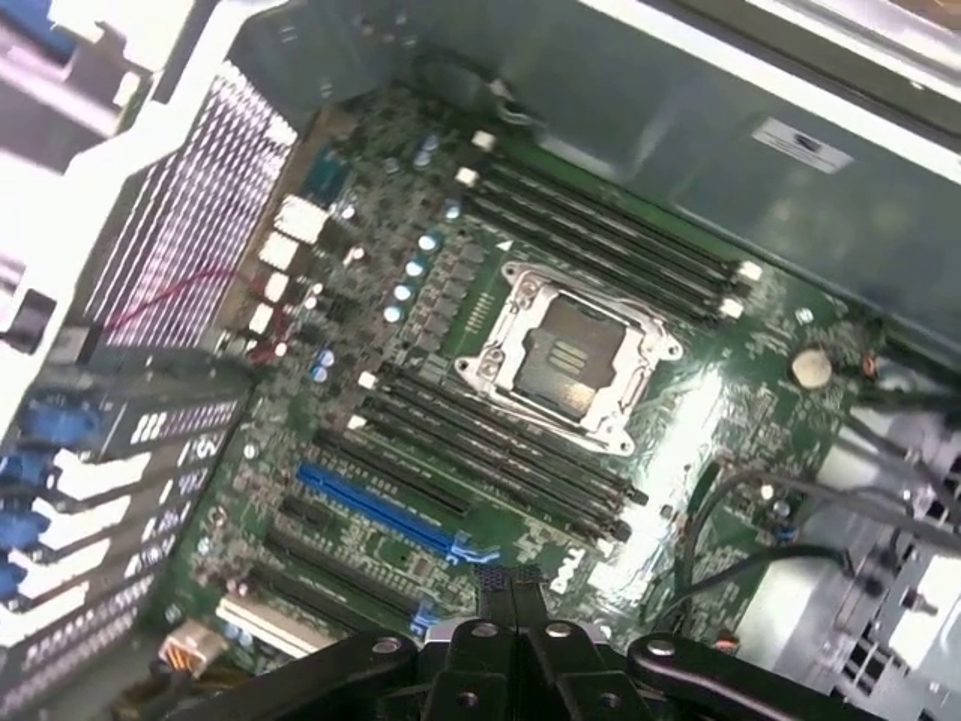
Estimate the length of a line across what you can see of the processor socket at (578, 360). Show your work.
True size: about 8.3 cm
Edge pixels: (498, 320), (641, 392)
Size in pixels = sqrt((641 - 498)^2 + (392 - 320)^2) = 160 px
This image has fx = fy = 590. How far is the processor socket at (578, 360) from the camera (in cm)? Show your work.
Depth = focal length * true size / size in pixels = 590 * 8.3 / 160 = 30.6 cm
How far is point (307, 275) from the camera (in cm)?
31.5
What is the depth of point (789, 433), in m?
0.305
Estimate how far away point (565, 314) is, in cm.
30.8
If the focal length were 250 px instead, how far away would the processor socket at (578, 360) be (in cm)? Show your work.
Depth = focal length * true size / size in pixels = 250 * 8.3 / 160 = 13.0 cm
